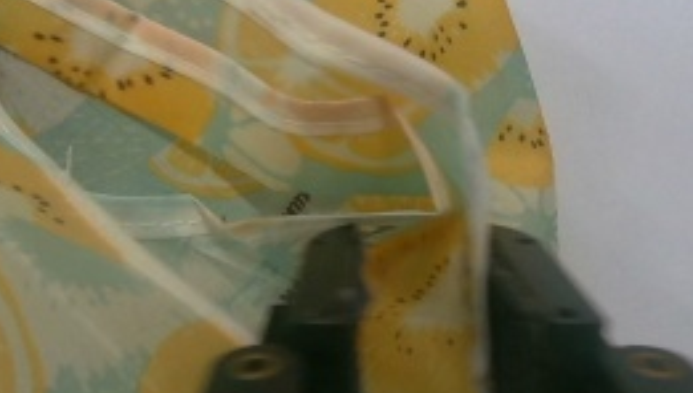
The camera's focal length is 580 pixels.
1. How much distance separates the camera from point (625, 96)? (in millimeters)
185 millimeters
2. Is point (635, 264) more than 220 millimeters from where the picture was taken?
no
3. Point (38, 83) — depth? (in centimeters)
18.3 centimeters
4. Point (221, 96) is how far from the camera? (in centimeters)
16.3 centimeters
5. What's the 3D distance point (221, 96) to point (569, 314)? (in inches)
4.6 inches
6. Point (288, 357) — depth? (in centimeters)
7.3 centimeters
